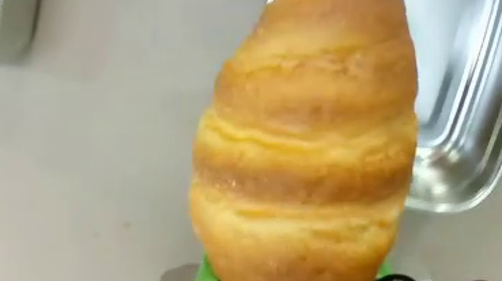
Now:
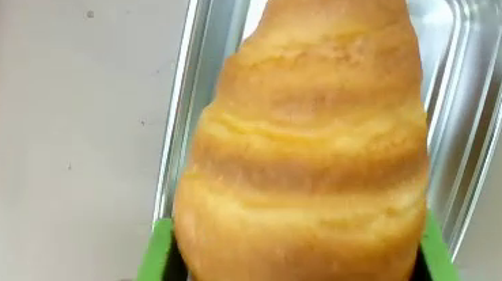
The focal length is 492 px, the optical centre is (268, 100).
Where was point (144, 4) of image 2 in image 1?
out of view
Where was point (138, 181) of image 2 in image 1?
[222, 50]
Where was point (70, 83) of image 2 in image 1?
out of view
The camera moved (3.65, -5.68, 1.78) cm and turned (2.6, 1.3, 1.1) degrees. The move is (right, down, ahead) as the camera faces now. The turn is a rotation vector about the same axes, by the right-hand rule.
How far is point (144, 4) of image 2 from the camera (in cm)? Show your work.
Same point in image 1: out of view, so can't triangulate
Depth ≈ 23.2 cm
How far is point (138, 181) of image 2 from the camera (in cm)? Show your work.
Same point in image 1: (222, 50)
Lens distortion: small
Corrected for the turn = (222, 50) rotated by (-2.6, -1.3, -1.1) degrees = (210, 73)
Parallax in y = 73 − 181 = -108 px
Pixels from centre = 73 − 100 = -27 px
Depth = (focal length × move down − pixels from centre × move ahead) / parallax = (492 × (-5.68) − (-27) × 1.78) / (-108) = (-2794.56 − (-48.06)) / (-108) = -2746.5 / (-108) = 25.4 cm
